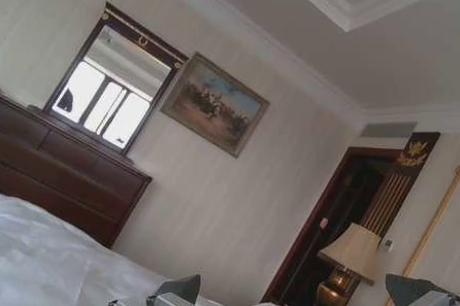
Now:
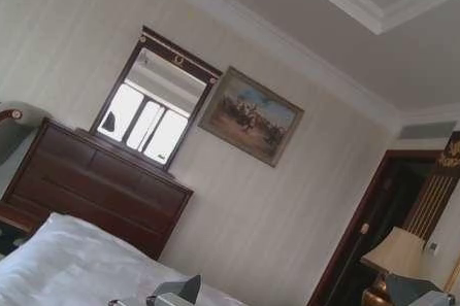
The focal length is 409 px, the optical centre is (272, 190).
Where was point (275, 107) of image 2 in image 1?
[241, 97]
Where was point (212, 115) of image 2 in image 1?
[176, 101]
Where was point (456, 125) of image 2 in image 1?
[416, 126]
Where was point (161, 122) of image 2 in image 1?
[122, 104]
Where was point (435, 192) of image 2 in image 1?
[393, 190]
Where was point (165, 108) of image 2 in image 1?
[127, 91]
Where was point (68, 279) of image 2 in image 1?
[8, 265]
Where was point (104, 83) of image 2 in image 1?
[62, 60]
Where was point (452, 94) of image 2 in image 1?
[414, 96]
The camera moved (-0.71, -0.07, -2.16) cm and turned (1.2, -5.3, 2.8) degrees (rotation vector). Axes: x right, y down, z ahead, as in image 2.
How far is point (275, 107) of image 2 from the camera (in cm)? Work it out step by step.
Match in image 1: (241, 97)
Lens distortion: small
Corrected for the turn = (241, 97) rotated by (-1.2, 5.3, -2.8) degrees = (275, 107)
Parallax in x = 275 - 275 = 0 px, too small to triangulate
Depth ≈ 370.2 cm
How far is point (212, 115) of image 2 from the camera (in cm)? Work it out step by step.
Match in image 1: (176, 101)
Lens distortion: small
Corrected for the turn = (176, 101) rotated by (-1.2, 5.3, -2.8) degrees = (212, 115)
Parallax in x = 212 - 212 = 0 px, too small to triangulate
Depth ≈ 354.5 cm
